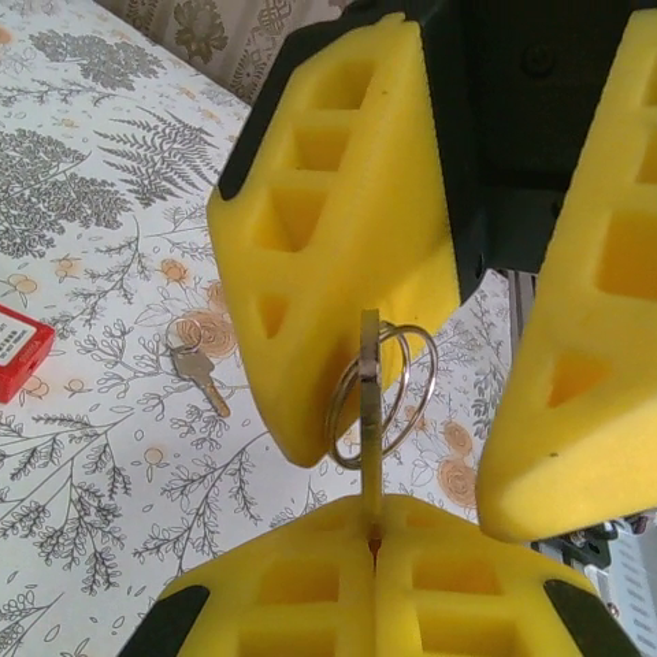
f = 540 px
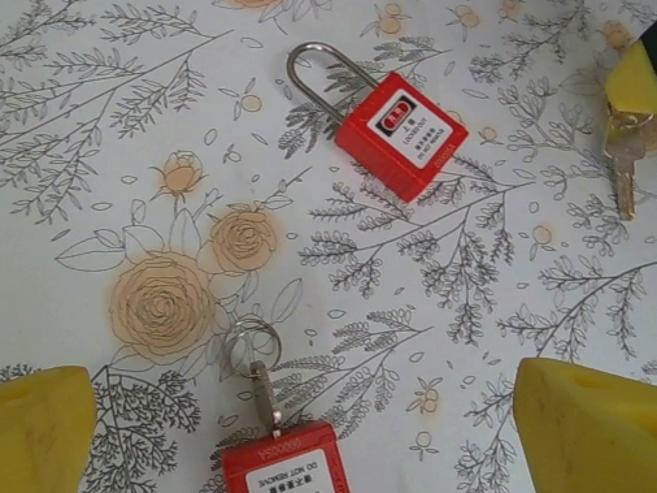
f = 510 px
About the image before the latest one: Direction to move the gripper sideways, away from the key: right.
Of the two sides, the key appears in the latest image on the right.
